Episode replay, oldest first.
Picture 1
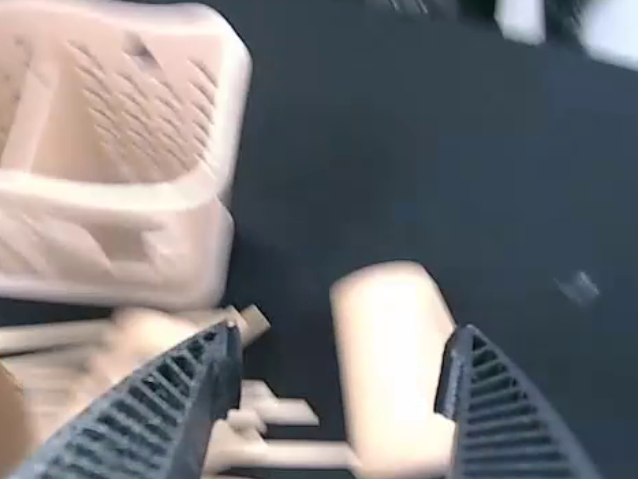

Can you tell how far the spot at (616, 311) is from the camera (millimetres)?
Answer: approx. 364 mm
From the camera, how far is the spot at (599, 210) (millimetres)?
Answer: approx. 380 mm
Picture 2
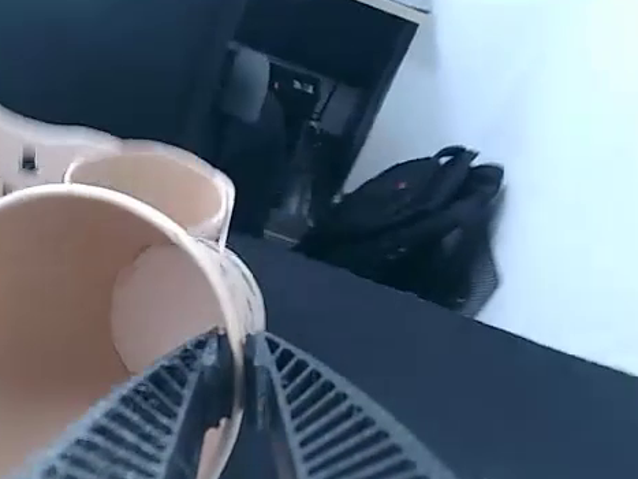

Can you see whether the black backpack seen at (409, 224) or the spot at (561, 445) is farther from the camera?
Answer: the black backpack seen at (409, 224)
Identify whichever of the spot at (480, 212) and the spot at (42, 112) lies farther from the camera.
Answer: the spot at (480, 212)
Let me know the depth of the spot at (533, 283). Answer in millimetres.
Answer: approx. 1082 mm
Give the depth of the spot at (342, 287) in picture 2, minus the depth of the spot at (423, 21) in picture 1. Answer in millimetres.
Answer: 95 mm
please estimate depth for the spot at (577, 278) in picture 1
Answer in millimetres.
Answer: approx. 367 mm
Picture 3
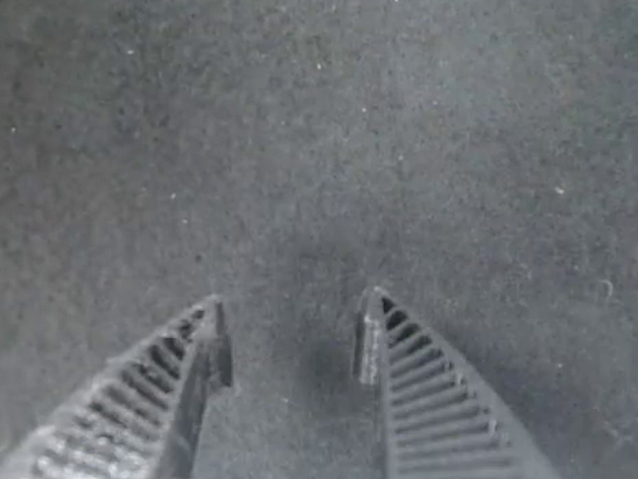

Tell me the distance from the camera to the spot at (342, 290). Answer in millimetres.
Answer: approx. 145 mm
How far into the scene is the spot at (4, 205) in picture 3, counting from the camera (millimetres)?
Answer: approx. 148 mm
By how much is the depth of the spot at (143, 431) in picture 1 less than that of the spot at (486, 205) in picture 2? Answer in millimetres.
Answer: 1161 mm
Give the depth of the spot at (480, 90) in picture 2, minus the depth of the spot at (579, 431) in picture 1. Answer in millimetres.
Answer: 1035 mm
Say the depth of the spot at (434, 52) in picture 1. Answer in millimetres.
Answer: approx. 397 mm
